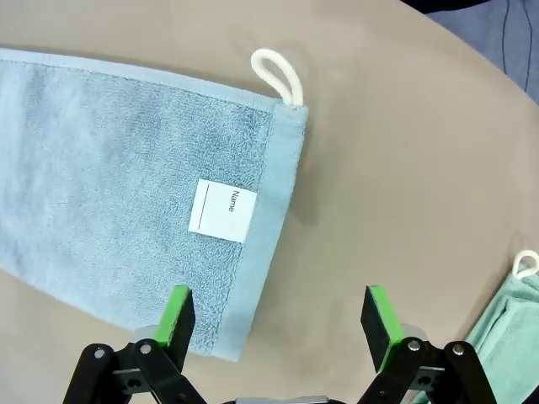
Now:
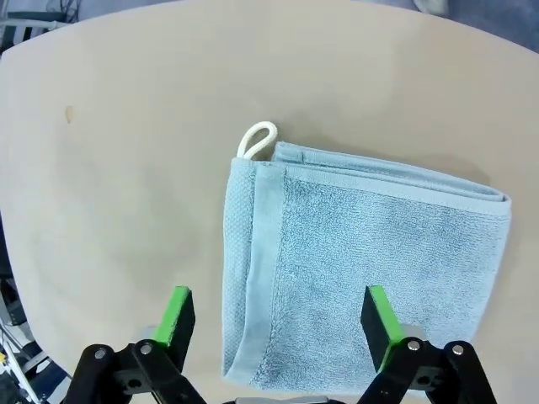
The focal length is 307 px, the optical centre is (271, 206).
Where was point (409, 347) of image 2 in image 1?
on the gripper
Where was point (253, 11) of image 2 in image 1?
out of view
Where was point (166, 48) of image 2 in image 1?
out of view
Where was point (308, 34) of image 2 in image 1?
out of view
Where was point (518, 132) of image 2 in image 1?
[175, 14]
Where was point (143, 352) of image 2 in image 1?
on the gripper
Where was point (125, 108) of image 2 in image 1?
out of view
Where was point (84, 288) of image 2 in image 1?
out of view
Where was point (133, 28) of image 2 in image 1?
out of view
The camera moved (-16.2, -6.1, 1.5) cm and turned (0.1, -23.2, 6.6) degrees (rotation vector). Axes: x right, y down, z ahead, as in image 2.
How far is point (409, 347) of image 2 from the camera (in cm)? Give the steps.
Same point in image 1: it moves with the camera, so can't triangulate
Depth: about 8.5 cm
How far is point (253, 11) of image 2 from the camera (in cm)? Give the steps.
Same point in image 1: out of view, so can't triangulate
Depth: about 18.2 cm
